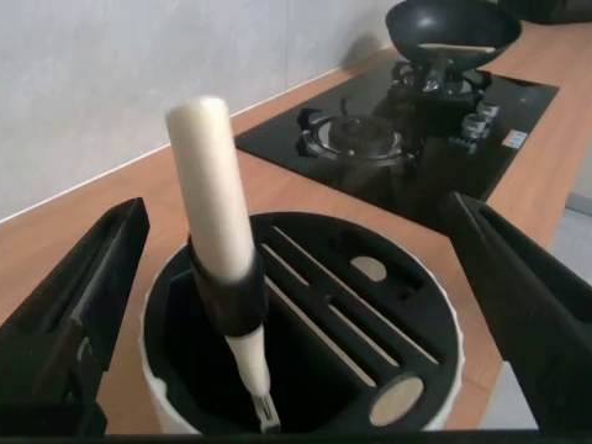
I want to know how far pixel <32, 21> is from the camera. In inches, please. 17.7
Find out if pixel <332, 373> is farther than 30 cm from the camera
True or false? False
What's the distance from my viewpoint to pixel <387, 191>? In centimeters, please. 61.3
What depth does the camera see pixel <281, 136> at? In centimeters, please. 74.1
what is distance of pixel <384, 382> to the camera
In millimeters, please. 142
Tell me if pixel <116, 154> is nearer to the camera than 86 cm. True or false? True
